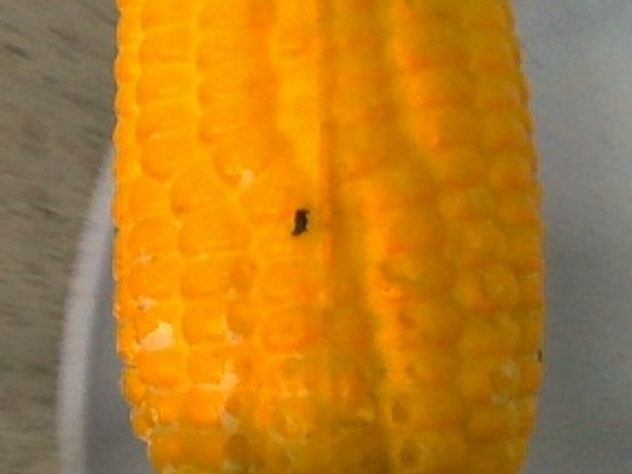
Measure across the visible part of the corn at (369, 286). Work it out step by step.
Physical span ≈ 4.0 cm
Edge pixels: (117, 286), (540, 286)
Span in pixels = 540 - 117 = 423 px
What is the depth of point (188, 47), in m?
0.082
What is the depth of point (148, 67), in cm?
8.5
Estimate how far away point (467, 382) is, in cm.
7.5
